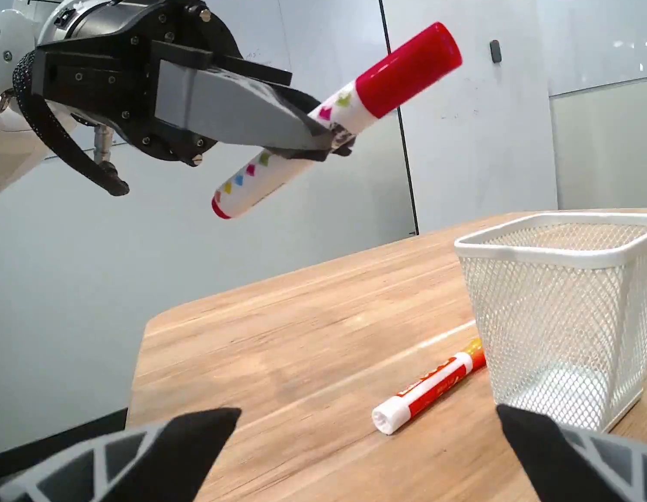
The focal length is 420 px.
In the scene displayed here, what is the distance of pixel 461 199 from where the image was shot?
2396 millimetres

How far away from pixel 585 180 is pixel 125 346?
114.14 inches

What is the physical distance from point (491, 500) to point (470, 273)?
0.384 ft

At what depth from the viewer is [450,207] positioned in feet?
7.75

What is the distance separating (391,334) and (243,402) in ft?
0.53

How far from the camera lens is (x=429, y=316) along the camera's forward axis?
1.448 ft

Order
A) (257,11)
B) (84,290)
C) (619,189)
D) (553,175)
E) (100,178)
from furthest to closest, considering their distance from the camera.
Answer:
(553,175)
(619,189)
(257,11)
(84,290)
(100,178)

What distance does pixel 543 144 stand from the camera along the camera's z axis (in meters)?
2.65

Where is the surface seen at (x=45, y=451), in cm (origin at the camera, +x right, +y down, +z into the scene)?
(-127.4, 86.9, 173.0)

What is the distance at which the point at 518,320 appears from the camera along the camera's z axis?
20.5 cm

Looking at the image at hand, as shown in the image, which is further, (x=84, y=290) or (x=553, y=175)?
(x=553, y=175)

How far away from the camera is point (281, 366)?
0.39m

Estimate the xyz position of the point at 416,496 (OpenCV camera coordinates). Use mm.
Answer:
(45, 121, 191)

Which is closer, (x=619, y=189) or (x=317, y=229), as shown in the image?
(x=317, y=229)

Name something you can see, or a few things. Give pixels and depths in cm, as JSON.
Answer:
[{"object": "orange-capped marker", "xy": [428, 384], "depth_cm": 26.9}]

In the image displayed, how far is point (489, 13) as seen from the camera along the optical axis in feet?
7.77

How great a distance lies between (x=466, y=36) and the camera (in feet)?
7.59

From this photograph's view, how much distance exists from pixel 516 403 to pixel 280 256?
1.97 meters
